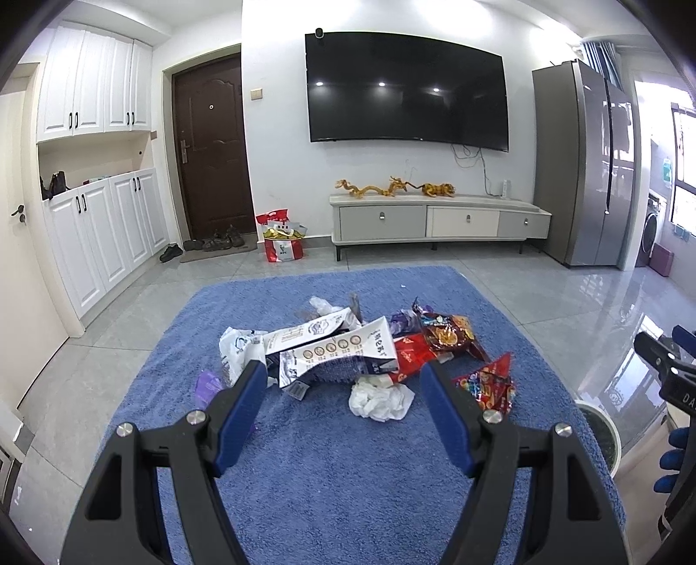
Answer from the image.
Which lies at a shorter distance from the camera: the purple wrapper located at <207, 384> or the blue rug located at <339, 478>?
Answer:
The blue rug
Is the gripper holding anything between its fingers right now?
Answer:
No, the gripper's fingers are open and not holding anything.
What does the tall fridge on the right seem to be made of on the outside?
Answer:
Its outside seems to be made of grey metal.
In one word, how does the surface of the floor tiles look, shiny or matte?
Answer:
Shiny
In this image, which is closer: the spot at pixel <566, 383> or the spot at pixel <483, 278>?
Answer:
The spot at pixel <566, 383>
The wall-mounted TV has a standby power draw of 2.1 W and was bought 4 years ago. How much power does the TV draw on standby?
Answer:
2.1 W
Please give distance of the purple wrapper located at <207, 384> from the white milk carton located at <337, 354>. Give it in cm.
Answer:
15.0 cm
